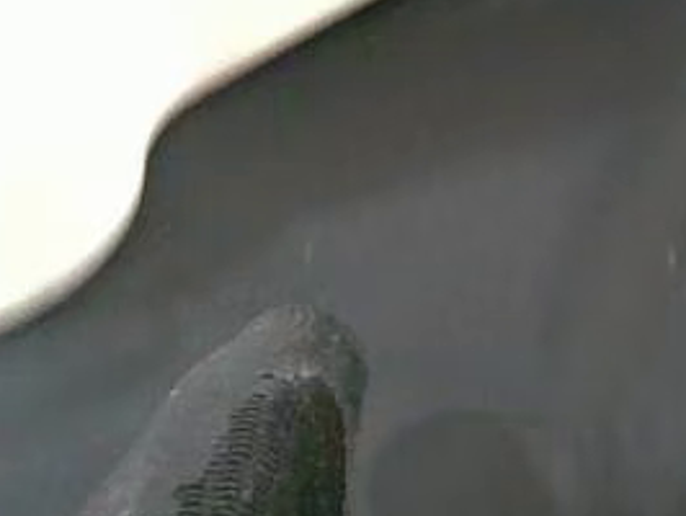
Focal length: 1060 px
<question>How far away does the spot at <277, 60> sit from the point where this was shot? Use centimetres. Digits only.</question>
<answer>20.1</answer>
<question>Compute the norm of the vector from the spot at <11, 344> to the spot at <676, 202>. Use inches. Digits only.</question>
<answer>4.2</answer>
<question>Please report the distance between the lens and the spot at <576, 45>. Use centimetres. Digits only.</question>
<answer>19.6</answer>
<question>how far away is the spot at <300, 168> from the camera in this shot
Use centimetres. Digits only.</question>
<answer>18.4</answer>
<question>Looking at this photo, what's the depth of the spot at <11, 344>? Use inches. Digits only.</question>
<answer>6.4</answer>
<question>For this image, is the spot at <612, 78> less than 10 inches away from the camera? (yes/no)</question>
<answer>Yes</answer>
